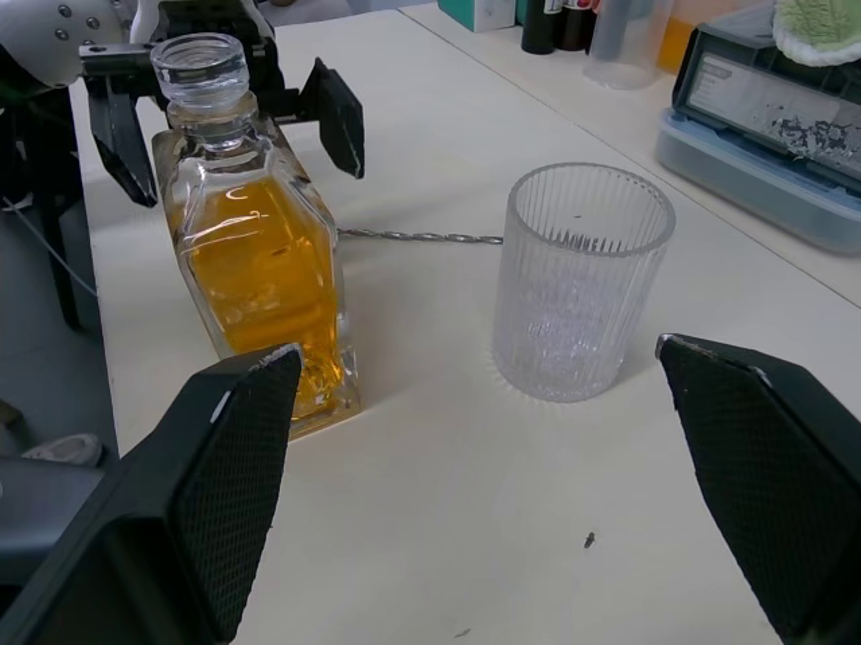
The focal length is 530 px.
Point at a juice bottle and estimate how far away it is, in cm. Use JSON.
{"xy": [249, 222], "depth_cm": 17.7}
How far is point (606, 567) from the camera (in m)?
0.205
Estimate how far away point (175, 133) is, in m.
0.189
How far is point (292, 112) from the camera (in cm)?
25.7
